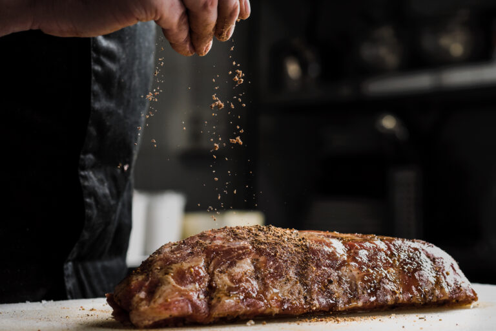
Which one's further back, the pork rib or pixel (x=119, y=128)? pixel (x=119, y=128)
What's the depth to pixel (x=183, y=7) in cm? ~71.6cm
What distance is pixel (x=55, y=70) from the camera at in cm? ~85.3cm
the depth at pixel (x=365, y=264) in cm? ~77.2cm
What is the Euclidean distance between pixel (x=183, y=7) and the pork rib at (x=285, y=277) in cm? ~26.4cm
